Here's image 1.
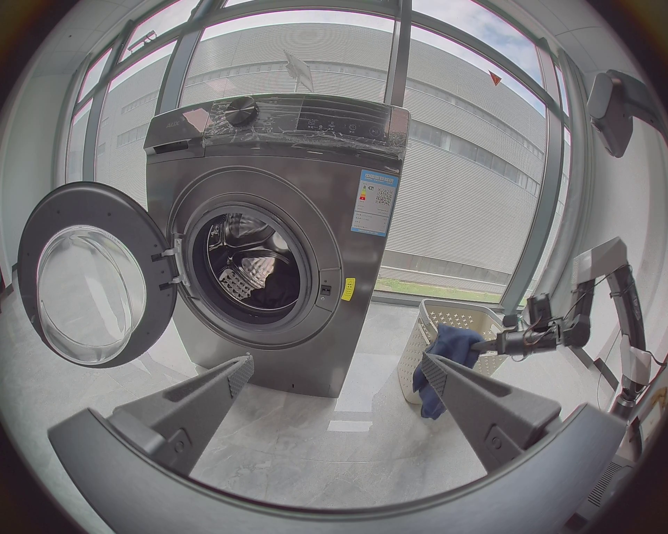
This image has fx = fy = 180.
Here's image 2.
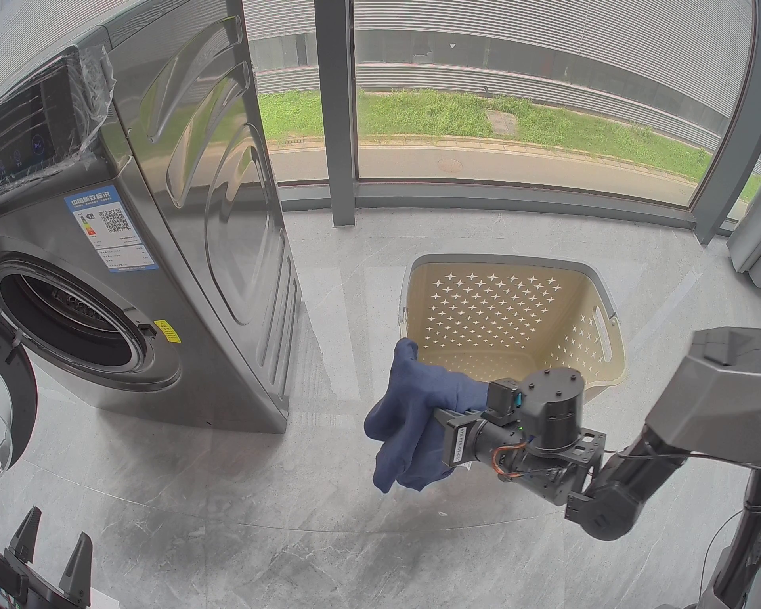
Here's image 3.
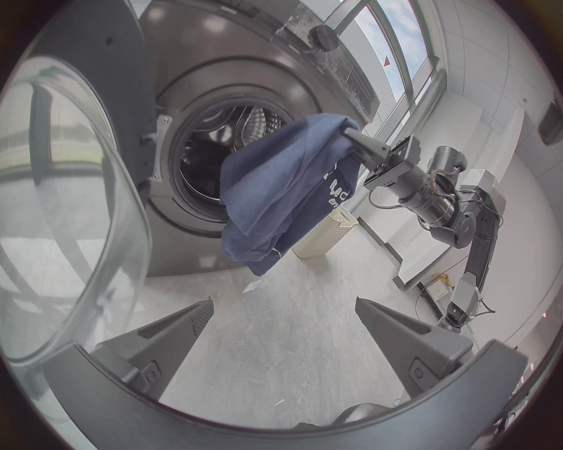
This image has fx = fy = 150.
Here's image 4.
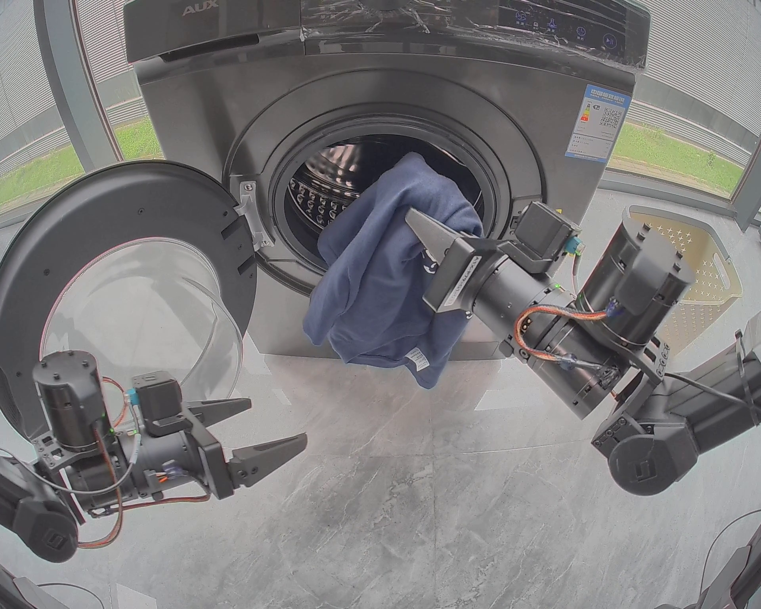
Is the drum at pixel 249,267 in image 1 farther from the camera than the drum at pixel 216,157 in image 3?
Yes
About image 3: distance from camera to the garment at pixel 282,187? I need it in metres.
Approximately 0.178 metres
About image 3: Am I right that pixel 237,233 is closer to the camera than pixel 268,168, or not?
No
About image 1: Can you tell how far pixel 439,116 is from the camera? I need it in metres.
Approximately 0.797 metres
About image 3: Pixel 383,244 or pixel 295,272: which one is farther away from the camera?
Pixel 383,244
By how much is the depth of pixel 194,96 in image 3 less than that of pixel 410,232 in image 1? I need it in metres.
0.922 metres
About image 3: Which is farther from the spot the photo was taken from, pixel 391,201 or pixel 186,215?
Pixel 391,201
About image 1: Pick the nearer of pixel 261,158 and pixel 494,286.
Pixel 261,158
